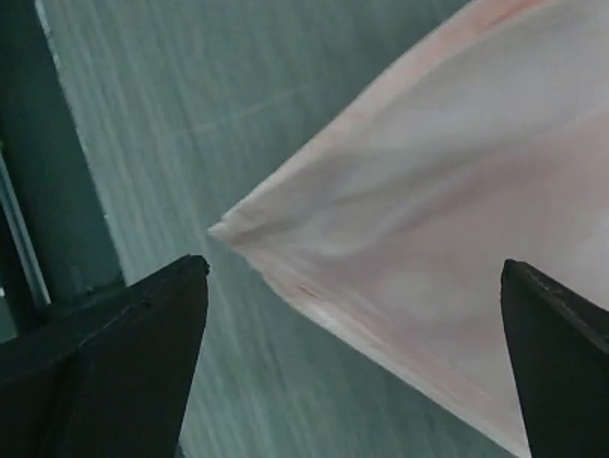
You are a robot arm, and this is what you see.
From where the picture was taken, point (65, 147) is about 0.203 meters away.
Point (203, 162) has a depth from the camera of 0.192 meters.
Looking through the camera, point (108, 386) is about 0.098 meters away.
The estimated depth of point (260, 81) from the camera is 0.185 meters.
Point (62, 144) lies at roughly 0.204 meters from the camera.
By my estimate, point (515, 341) is 0.135 meters from the camera.
Point (225, 331) appears at a camera distance of 0.198 meters.
